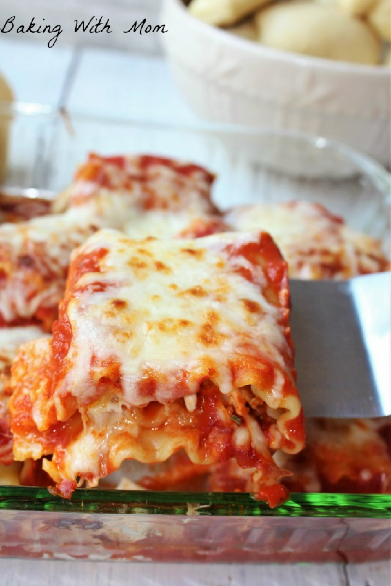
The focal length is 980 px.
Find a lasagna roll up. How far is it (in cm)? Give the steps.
Location: (165, 361)
Endpoints: (10, 410), (286, 321)
Apparent span = sqrt((286 - 10)**2 + (410 - 321)**2) = 290 px
Actual span ~ 8.6 cm
Distance from the camera = focal length * actual span / apparent span = 980 * 8.6 / 290 = 29.1 cm
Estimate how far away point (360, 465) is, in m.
0.324
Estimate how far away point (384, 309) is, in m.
0.335
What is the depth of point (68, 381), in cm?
28.0
